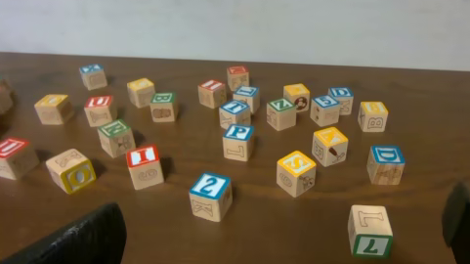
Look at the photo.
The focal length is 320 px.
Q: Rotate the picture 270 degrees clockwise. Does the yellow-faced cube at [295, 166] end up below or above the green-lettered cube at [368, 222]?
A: below
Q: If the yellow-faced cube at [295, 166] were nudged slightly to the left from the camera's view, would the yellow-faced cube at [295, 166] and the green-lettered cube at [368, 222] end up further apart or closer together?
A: further apart
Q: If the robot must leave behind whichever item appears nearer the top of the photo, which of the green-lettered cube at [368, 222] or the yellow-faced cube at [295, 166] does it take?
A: the green-lettered cube
